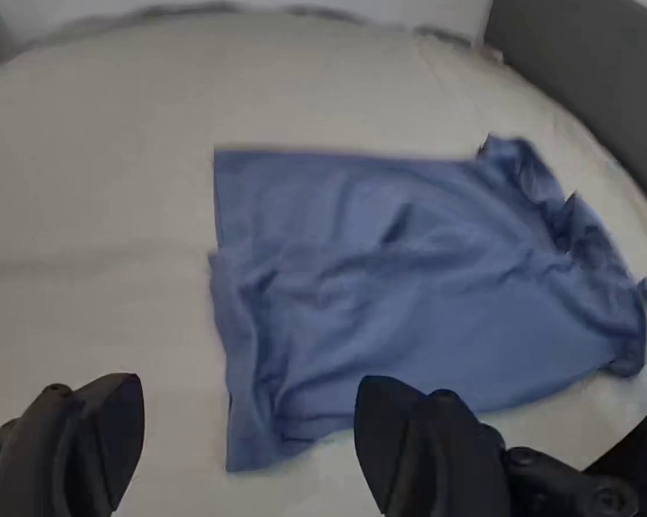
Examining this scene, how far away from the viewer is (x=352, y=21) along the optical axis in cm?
108.8

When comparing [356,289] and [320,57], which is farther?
[320,57]

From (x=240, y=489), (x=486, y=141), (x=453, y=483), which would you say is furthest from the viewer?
(x=486, y=141)

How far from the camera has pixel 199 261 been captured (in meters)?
0.29

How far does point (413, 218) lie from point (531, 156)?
29.2 cm

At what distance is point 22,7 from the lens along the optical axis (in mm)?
674

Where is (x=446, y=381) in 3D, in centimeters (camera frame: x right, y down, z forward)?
(10.9, 10.4, 26.2)

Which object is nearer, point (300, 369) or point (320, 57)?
point (300, 369)

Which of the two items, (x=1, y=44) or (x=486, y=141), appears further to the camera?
(x=1, y=44)

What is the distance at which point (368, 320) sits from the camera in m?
0.28

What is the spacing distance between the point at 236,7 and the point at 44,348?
136.1 centimetres

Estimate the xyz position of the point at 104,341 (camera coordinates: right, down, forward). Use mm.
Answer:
(-172, 72, 219)

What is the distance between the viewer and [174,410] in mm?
204

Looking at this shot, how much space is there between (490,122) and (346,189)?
476 mm

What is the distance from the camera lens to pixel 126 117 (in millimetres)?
417

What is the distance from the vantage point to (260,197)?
344 millimetres

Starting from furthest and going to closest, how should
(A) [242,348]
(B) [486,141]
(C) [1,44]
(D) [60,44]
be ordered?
(C) [1,44]
(D) [60,44]
(B) [486,141]
(A) [242,348]

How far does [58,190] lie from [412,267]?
417 millimetres

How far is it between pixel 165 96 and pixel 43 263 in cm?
37.3

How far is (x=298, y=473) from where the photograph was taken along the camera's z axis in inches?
7.79

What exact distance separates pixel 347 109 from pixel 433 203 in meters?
0.24

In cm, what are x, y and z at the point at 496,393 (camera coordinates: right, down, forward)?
(16.1, 12.1, 26.2)

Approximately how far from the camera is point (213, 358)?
236mm
